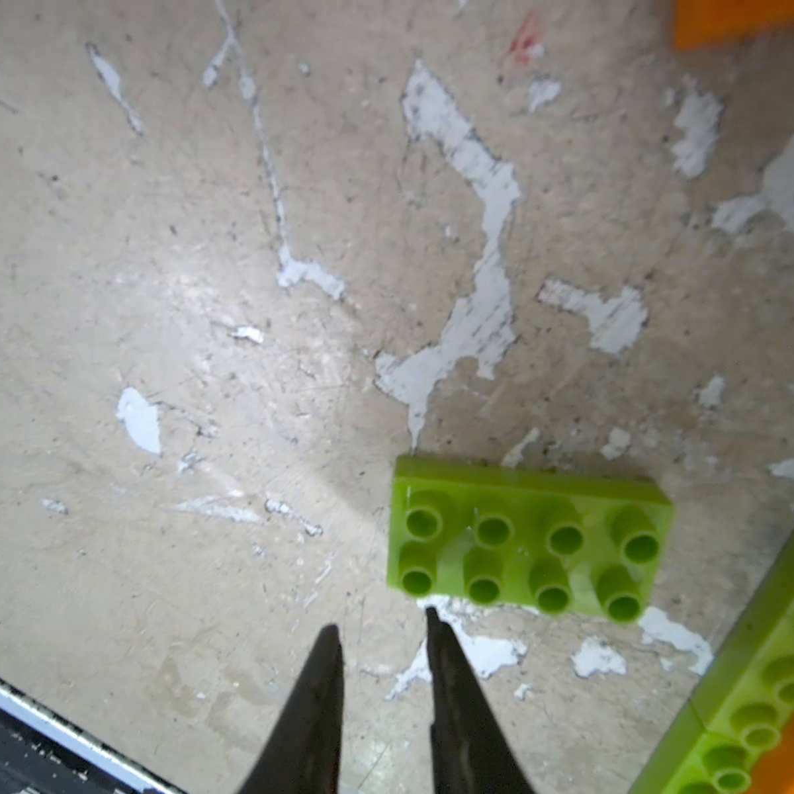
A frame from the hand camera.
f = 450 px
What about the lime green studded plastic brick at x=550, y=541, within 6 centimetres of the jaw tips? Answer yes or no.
yes
